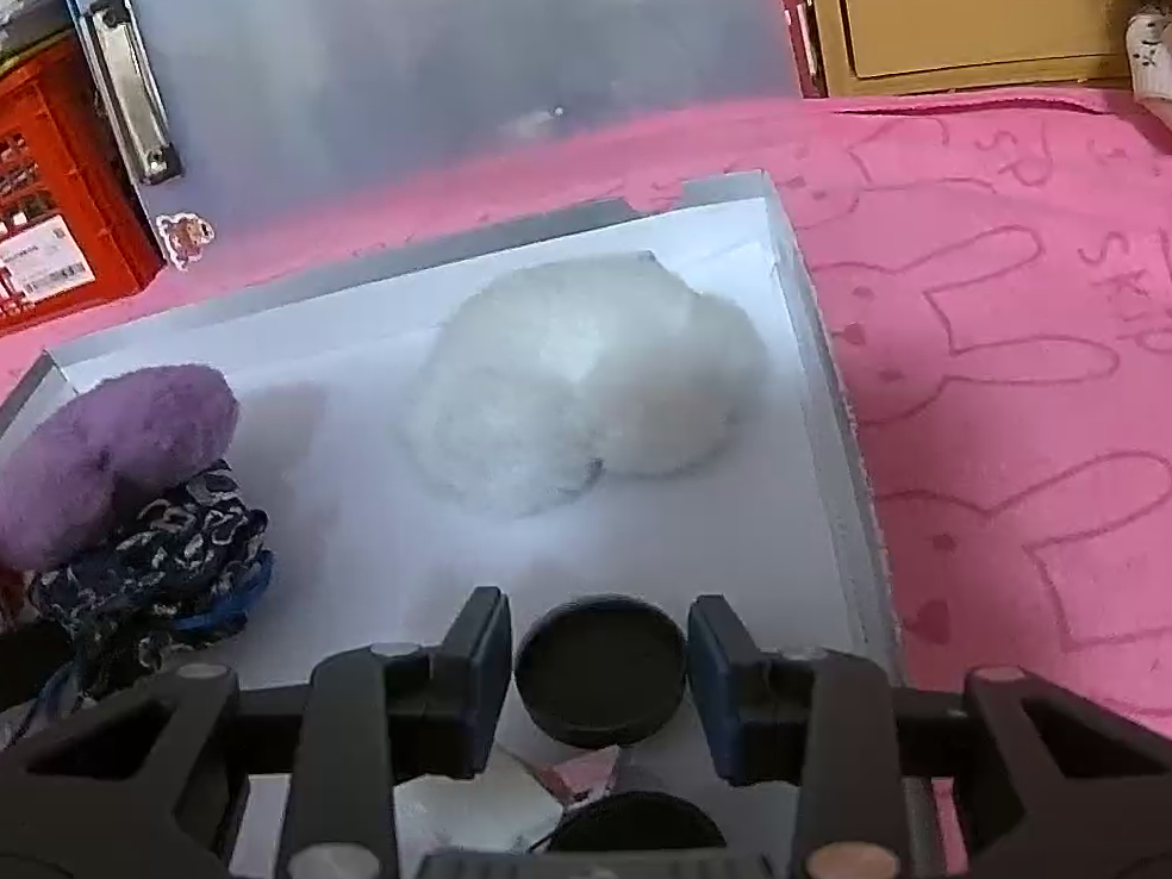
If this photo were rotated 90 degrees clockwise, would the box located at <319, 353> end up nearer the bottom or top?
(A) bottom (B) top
(B)
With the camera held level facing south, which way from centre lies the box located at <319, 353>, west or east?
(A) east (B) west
(A)
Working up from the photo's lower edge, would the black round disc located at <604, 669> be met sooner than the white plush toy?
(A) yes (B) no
(A)
